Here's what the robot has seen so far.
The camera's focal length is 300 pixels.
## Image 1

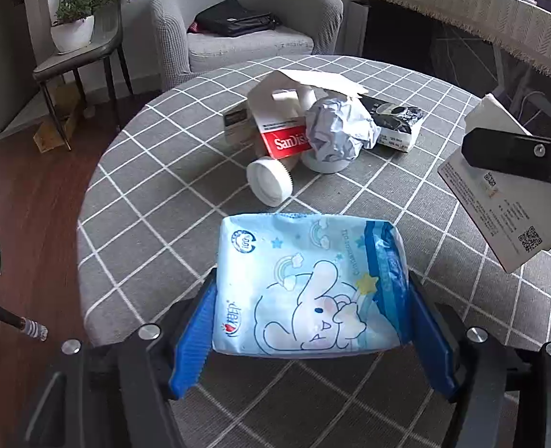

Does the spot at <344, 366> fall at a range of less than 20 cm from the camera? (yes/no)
Yes

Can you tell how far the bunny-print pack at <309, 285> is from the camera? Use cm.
Close to 11.0 cm.

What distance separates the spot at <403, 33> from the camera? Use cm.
It's 125.0 cm away.

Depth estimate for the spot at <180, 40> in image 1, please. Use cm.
Roughly 79.8 cm.

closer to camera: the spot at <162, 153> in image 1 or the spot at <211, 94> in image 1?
It looks like the spot at <162, 153> in image 1 is nearer.

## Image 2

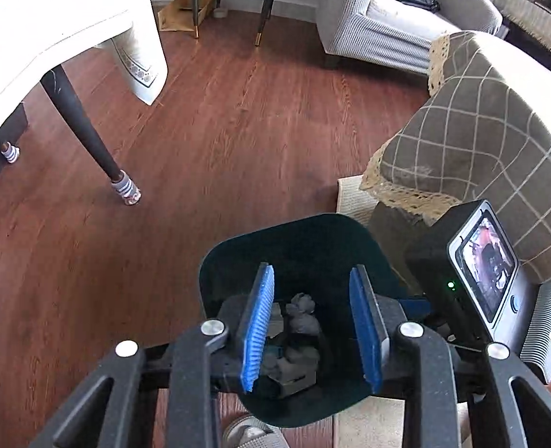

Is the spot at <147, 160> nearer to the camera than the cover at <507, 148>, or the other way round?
Should be the cover at <507, 148>.

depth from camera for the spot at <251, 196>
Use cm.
72.7 cm from the camera.

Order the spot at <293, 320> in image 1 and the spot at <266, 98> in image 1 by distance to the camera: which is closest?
That's the spot at <293, 320> in image 1.

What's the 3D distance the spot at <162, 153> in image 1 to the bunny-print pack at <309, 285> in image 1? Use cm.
~17.9 cm

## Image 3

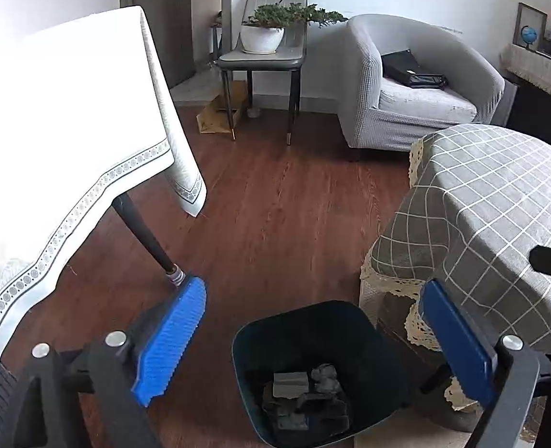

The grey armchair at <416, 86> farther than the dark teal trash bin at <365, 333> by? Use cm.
Looks like 66.5 cm.

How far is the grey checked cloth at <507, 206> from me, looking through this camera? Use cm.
Looks like 27.4 cm.

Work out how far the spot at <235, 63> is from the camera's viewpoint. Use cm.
Around 122.3 cm.

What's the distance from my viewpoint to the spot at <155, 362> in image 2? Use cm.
Estimated at 7.4 cm.

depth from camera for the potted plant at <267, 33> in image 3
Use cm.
Estimated at 120.2 cm.

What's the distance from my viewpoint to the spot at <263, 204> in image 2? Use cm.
About 71.8 cm from the camera.

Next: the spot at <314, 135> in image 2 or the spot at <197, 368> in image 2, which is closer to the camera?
I'd say the spot at <197, 368> in image 2.

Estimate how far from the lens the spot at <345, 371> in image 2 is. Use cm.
About 49.3 cm.

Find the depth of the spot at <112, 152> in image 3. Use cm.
It's 39.7 cm away.

